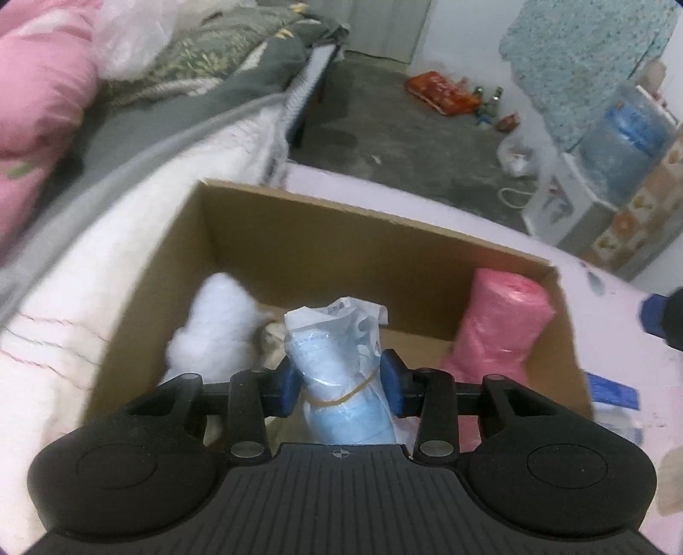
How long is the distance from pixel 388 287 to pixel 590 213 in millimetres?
971

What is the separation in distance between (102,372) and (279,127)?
33.7cm

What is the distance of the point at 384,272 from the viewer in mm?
199

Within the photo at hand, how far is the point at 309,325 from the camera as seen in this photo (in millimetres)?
126

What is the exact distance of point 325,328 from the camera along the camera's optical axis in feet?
0.411

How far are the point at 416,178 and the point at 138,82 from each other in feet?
3.326

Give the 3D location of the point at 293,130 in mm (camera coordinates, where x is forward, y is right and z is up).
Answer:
(402, -68, 208)

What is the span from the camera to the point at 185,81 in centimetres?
30.7

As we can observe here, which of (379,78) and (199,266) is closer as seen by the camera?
(199,266)

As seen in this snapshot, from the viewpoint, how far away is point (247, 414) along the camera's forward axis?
2.88 inches

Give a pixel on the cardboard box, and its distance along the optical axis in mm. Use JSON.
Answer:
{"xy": [299, 222], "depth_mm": 177}

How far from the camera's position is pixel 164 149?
217 millimetres

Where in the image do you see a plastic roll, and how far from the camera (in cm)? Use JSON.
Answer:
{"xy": [500, 325], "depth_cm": 15.9}

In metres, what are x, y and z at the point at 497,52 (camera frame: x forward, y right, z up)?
(1.625, 1.088, 1.619)

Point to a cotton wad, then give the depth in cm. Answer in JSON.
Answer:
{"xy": [218, 325], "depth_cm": 14.0}

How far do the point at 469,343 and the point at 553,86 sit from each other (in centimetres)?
173.9

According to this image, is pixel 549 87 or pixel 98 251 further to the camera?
pixel 549 87

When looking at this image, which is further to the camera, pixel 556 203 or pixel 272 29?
pixel 556 203

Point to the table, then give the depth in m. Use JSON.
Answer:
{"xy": [606, 308], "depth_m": 0.320}

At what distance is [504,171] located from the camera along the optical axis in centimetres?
132.4

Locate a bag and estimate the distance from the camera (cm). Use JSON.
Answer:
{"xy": [342, 354], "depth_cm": 12.0}

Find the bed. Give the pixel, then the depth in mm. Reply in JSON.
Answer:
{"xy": [141, 141], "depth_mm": 225}

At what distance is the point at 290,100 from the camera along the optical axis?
0.419 m
